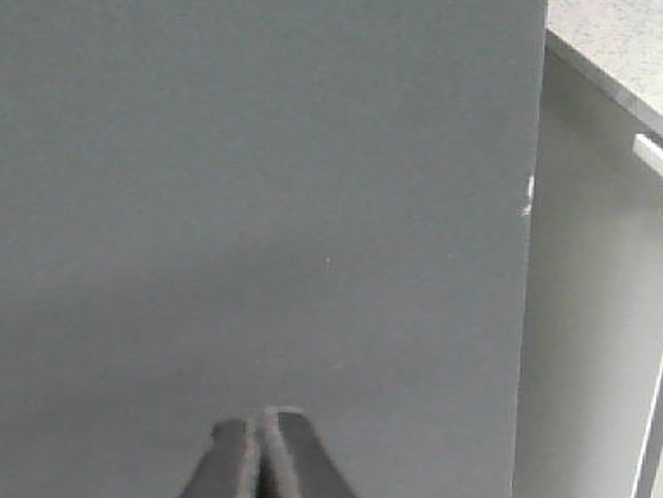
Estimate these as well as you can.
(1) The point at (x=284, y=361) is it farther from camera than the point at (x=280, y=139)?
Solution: Yes
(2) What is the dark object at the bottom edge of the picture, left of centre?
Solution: The gripper's fingertips
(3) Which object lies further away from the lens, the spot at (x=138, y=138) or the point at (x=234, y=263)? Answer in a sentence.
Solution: Of the spot at (x=138, y=138) and the point at (x=234, y=263), the one sitting further away is the point at (x=234, y=263).
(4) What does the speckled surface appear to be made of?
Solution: It appears to be made of stone or a stone-like composite.
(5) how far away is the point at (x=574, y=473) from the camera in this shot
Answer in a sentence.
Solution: Measured from the camera, the point at (x=574, y=473) is 101.9cm away.
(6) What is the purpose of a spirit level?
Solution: A spirit level is used to check whether a surface is horizontal or vertical.
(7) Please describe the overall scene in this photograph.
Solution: A plain, dark grey panel fills most of the view, with a few small pale marks on its surface and a chipped spot along its right edge. Beyond it on the right are a light speckled surface and a paler grey area beneath it. The dark tips of a gripper are visible at the bottom.
